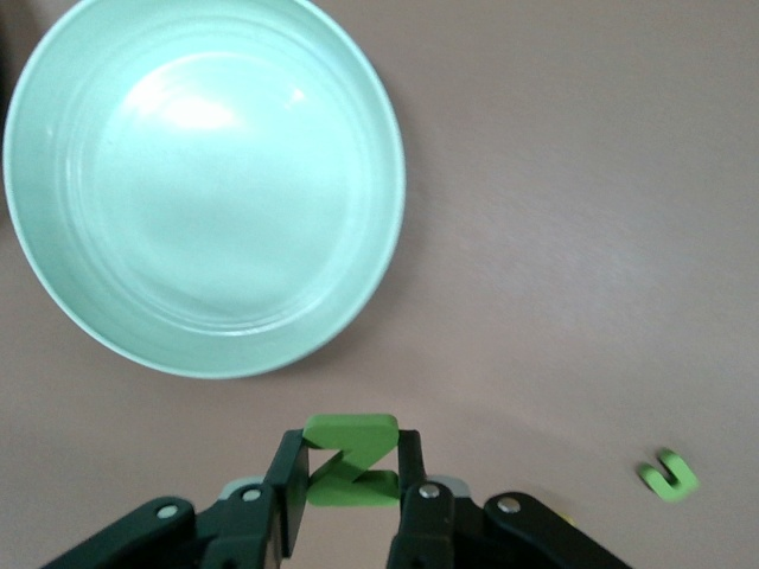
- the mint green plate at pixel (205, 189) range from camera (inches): 9.7
